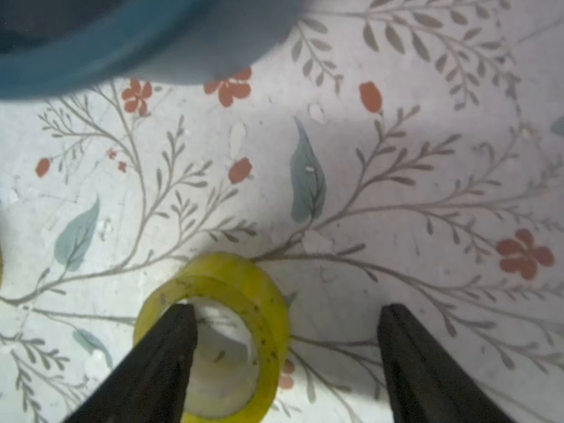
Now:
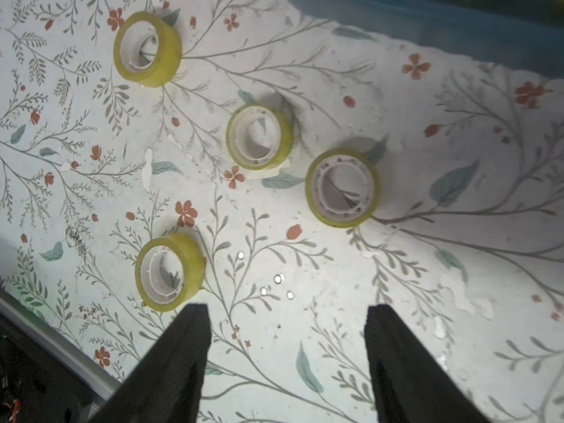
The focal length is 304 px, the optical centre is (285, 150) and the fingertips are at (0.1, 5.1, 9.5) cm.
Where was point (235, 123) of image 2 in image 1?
out of view
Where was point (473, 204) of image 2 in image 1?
[103, 262]
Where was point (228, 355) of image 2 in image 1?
out of view
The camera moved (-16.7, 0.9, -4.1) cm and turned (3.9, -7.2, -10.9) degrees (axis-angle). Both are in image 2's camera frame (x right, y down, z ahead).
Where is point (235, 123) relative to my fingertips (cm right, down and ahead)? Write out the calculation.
Match in image 1: out of view, so can't triangulate
Depth by eye ≈ 19.7 cm
Right of the camera = (x − centre x) × depth / focal length = (235 − 285) × 19.7 / 304 = -3.2 cm
Down from the camera = (y − centre y) × depth / focal length = (123 − 150) × 19.7 / 304 = -1.7 cm
From the fingertips = (right, down, depth) − fingertips = (-3.2, -1.7, 19.7) − (0.1, 5.1, 9.5) = (-3.3, -6.8, 10.2) cm
Between the fingers? no
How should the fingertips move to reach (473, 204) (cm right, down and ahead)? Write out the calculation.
Match in image 1: (103, 262)
Lens distortion: small
Corrected for the turn = (103, 262) rotated by (-3.9, 7.2, 10.9) degrees = (129, 246)
Parallax in x = 129 − 473 = -344 px
Pixels from centre = 129 − 285 = -156 px
Depth = (focal length × move right − pixels from centre × move ahead) / parallax = (304 × (-16.7) − (-156) × (-4.1)) / (-344) = (-5076.8 − 639.6) / (-344) = -5716.4 / (-344) = 16.6 cm
Right of the camera ≈ 10.3 cm
Down from the camera ≈ 2.8 cm
From the fingertips = (right, down, depth) − fingertips = (10.3, 2.8, 16.6) − (0.1, 5.1, 9.5) = (10.2, -2.3, 7.1) cm
Between the fingers? no
